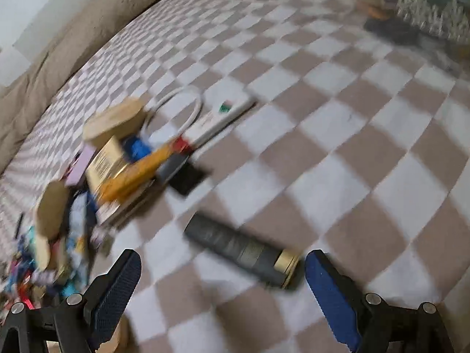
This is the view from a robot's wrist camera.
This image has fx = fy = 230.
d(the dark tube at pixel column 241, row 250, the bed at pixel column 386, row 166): 10 cm
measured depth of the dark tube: 12 cm
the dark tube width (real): 2 cm
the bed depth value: 11 cm
